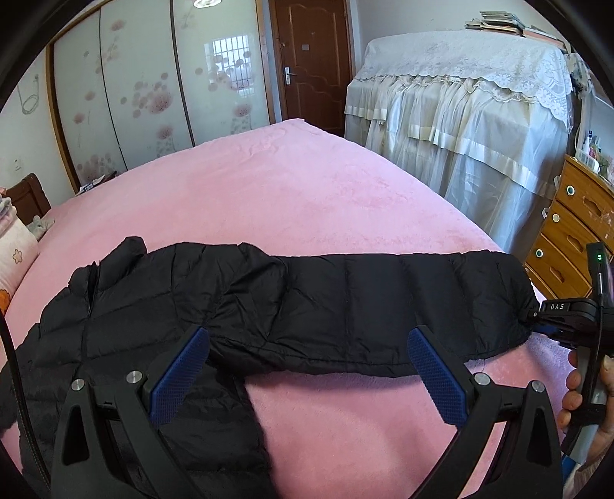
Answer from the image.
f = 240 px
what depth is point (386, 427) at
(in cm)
16.4 centimetres
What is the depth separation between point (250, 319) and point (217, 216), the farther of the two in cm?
23.4 centimetres
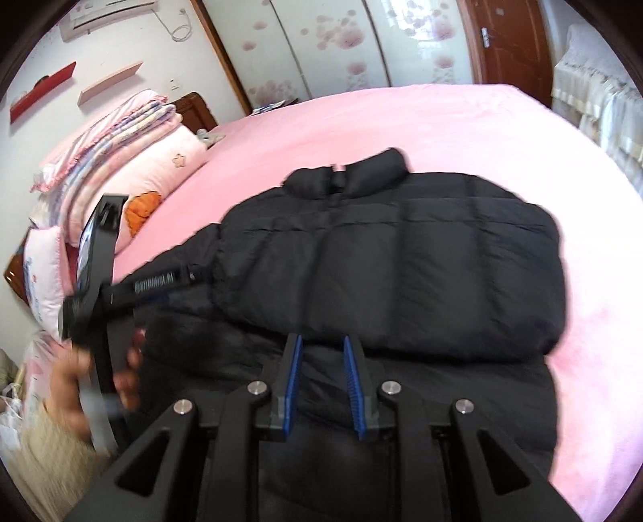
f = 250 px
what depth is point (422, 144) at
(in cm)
43.9 centimetres
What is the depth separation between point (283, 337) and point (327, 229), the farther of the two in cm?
7.2 centimetres
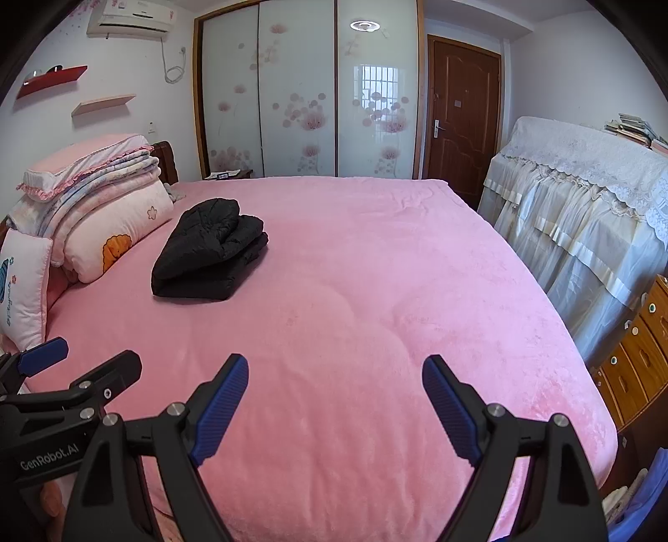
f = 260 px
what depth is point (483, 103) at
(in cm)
189.2 centimetres
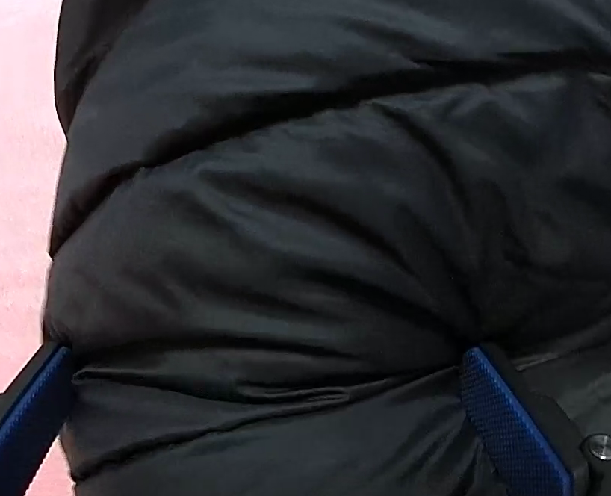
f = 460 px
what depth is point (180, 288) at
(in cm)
9.6 centimetres
